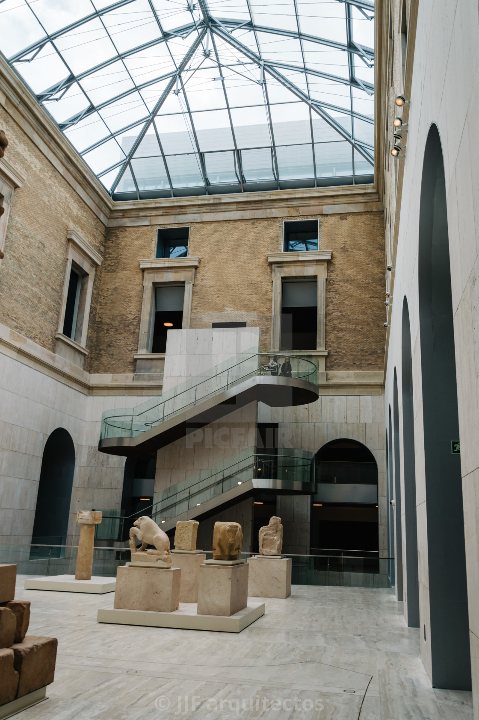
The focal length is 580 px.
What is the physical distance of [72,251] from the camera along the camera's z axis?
25.5 meters

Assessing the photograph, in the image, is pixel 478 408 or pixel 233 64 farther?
pixel 233 64

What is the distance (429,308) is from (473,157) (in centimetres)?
423

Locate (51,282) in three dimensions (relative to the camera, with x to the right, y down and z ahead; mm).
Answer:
(-7733, -3178, 23828)

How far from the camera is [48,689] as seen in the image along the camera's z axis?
6.02 metres

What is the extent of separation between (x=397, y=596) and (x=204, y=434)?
1018 centimetres

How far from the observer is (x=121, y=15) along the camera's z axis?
2197 centimetres

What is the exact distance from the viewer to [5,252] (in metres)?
20.6

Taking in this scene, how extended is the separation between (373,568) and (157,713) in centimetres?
1263

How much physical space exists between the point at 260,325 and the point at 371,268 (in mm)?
5616

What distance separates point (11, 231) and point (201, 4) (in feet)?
37.4

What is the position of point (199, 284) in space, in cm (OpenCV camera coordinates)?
(-188, -355, 2734)

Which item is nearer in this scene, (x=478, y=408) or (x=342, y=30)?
(x=478, y=408)

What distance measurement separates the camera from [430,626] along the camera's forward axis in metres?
6.70

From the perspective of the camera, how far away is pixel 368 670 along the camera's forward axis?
24.7 feet

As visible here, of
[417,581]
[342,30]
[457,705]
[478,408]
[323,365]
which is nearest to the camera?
[478,408]

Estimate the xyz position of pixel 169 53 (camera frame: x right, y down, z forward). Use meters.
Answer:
(-2.89, -12.65, 23.95)

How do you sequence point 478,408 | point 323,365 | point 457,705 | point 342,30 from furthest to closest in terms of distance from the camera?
point 323,365, point 342,30, point 457,705, point 478,408

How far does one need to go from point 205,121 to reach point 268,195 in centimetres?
443

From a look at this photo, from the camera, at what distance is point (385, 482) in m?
22.8

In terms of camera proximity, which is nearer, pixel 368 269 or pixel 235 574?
pixel 235 574

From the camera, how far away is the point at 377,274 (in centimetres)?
2588

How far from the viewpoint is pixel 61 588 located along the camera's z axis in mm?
14406
